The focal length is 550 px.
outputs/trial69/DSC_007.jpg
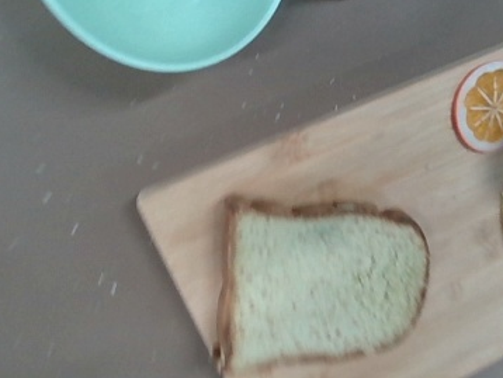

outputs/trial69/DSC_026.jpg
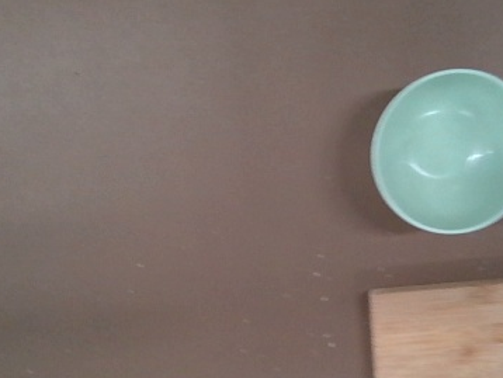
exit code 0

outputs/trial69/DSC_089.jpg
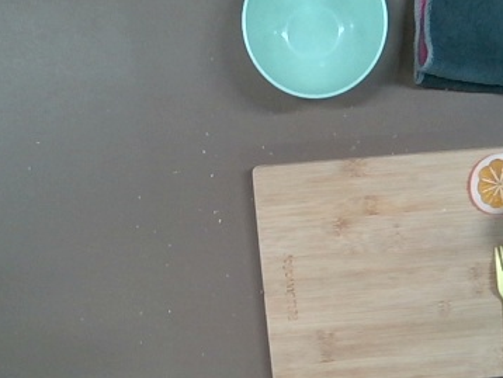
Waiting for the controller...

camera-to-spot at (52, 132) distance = 54 centimetres.
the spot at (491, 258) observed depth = 52 centimetres.
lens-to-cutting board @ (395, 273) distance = 53 centimetres.
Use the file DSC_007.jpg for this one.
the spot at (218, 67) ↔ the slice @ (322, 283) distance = 15 centimetres.
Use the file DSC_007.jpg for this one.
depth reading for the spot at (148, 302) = 35 centimetres.
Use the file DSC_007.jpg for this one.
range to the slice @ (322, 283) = 36 centimetres.
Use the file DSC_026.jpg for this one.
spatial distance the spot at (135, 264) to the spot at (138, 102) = 14 centimetres.
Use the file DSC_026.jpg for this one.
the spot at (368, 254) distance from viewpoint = 47 centimetres.
